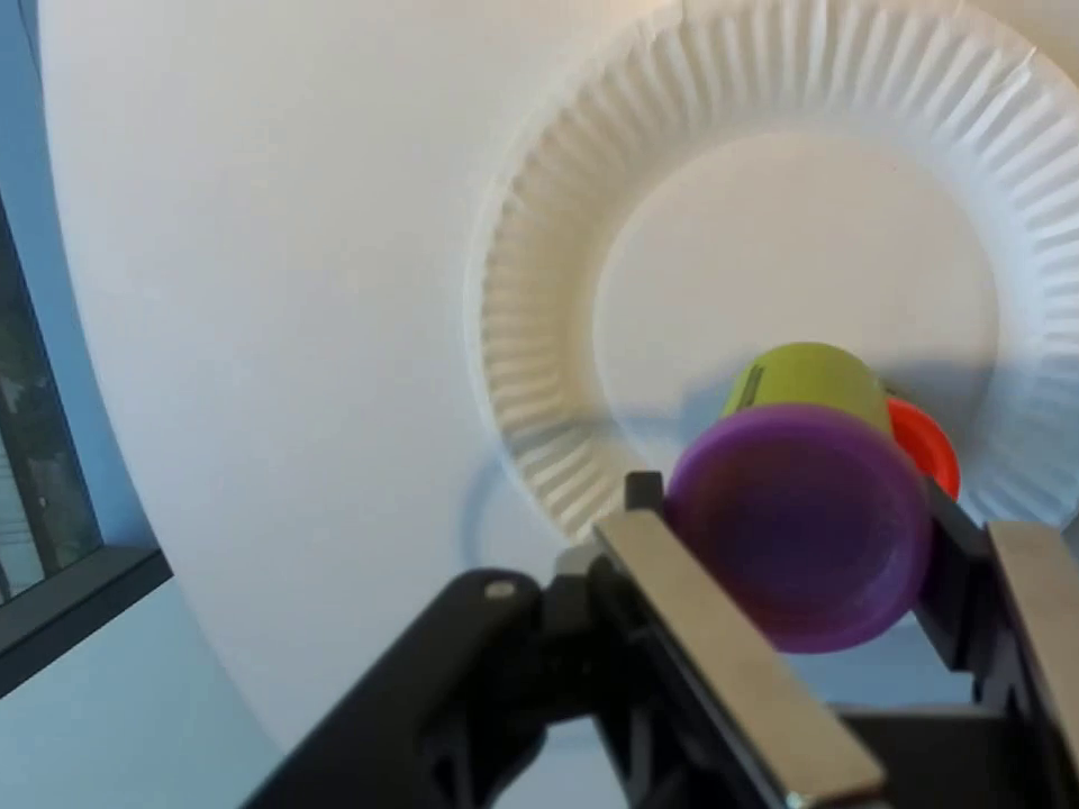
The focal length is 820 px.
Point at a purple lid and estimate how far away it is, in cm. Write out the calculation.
Pixel: (795, 507)
Edges: (722, 419), (900, 617)
Size in the image = √((900 − 722)² + (617 − 419)²) = 266 px
Physical size ≈ 4.8 cm
Depth = focal length × physical size / size in the image = 820 × 4.8 / 266 = 14.8 cm
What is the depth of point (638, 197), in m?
0.28
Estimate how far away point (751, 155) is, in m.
0.27
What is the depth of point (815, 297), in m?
0.28
